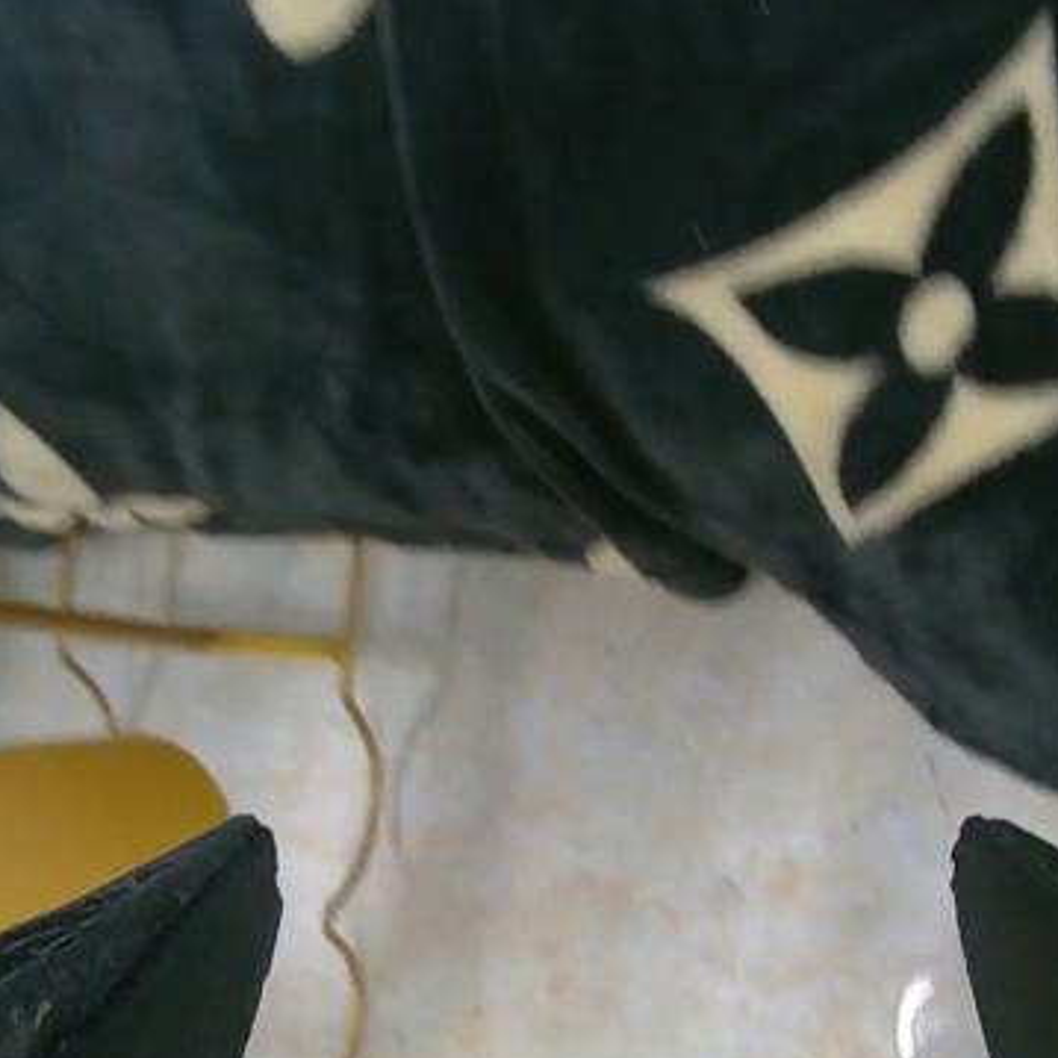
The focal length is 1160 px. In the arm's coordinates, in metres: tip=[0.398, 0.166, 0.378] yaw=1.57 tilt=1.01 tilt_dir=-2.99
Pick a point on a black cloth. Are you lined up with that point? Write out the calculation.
Black cloth: pixel (694, 275)
Where the gripper would land if lowered straight down: (828, 830)
Error right in the image ≈ -0.022 m
Error up in the image ≈ 0.159 m
Image right, in the arm's axes = (cos(yaw), sin(yaw)) = (cos(1.57), sin(1.57)) = (0.001, 1.000)
Image up, in the arm's axes = (-sin(yaw), cos(yaw)) = (-1.000, 0.001)
Move = error right × image right + error up × image up = -0.022 × (0.001, 1.000) + 0.159 × (-1.000, 0.001) = (-0.159, -0.022) m
Goal = tip + move = (0.398, 0.166) + (-0.159, -0.022) = (0.239, 0.144) m
Distance to move = √((-0.159)² + (-0.022)²) = 0.161 m
Lined up (within 0.02 m)? 0.161 ≥ 0.02, so no
